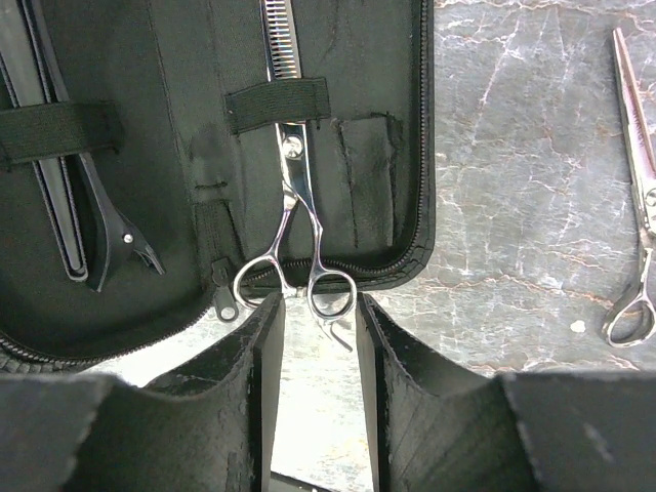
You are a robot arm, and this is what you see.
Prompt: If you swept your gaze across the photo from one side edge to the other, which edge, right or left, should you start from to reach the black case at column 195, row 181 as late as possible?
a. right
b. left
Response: a.

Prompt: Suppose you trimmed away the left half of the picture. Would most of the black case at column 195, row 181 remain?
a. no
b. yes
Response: a.

